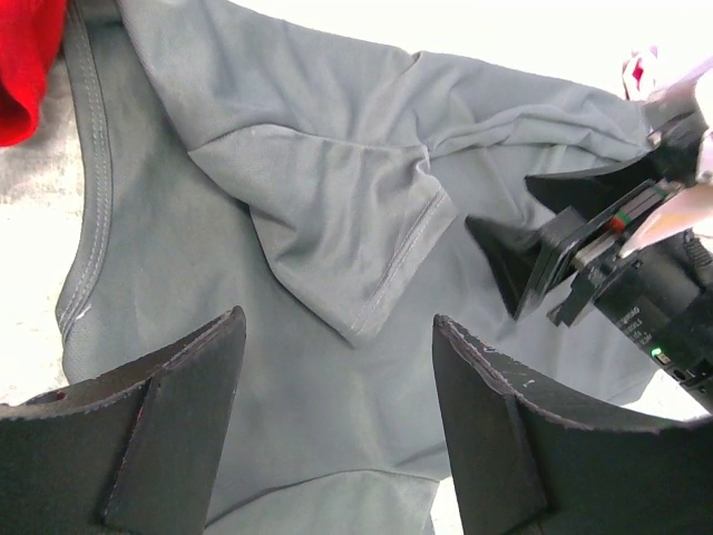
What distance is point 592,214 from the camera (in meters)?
0.278

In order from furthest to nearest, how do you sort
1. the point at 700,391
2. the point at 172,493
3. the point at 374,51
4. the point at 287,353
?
the point at 374,51, the point at 287,353, the point at 700,391, the point at 172,493

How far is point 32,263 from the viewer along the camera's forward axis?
0.653ft

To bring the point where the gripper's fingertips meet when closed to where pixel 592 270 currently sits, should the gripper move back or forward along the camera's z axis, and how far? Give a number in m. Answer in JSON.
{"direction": "forward", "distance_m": 0.047}

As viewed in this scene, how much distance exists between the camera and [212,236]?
0.801 ft

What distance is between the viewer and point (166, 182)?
233mm

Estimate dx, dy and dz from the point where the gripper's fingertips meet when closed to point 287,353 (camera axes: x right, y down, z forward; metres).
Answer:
(-0.034, 0.033, 0.114)

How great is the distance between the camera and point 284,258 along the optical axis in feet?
0.871

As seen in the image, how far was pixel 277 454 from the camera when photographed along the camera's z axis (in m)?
0.255

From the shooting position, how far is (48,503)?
0.196 ft

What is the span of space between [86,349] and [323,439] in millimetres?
143

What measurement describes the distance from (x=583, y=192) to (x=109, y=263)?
27.8cm

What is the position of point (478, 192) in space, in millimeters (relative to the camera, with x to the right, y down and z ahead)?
(104, -66, 366)

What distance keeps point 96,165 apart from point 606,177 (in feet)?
0.913

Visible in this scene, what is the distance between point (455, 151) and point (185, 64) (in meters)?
0.214

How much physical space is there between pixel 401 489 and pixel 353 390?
0.083 metres

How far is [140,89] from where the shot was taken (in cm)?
23.0

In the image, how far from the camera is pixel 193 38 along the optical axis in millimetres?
236

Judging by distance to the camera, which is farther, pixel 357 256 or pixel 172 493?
pixel 357 256

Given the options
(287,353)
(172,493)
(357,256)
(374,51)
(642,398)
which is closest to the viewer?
(172,493)

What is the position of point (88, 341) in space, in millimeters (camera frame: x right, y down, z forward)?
(-128, 34, 208)

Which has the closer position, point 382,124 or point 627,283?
point 627,283

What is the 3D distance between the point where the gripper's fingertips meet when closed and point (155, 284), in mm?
125

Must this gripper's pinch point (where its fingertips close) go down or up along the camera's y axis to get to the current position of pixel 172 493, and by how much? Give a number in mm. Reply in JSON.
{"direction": "down", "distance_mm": 30}

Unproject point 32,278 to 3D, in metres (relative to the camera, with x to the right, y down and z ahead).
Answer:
(-0.148, 0.004, 0.199)

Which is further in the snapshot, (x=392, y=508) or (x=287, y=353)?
(x=392, y=508)

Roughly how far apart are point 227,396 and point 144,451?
0.051 m
